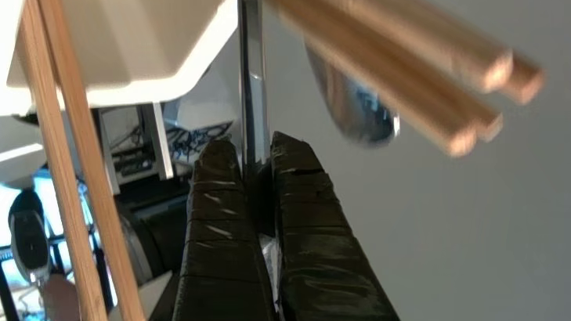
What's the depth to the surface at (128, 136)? 32.0 inches.
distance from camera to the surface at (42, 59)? 5.7 inches.
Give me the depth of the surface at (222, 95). 35.5 inches.
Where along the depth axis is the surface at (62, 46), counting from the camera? 5.9 inches.
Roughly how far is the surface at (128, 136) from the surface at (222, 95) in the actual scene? 7.3 inches.
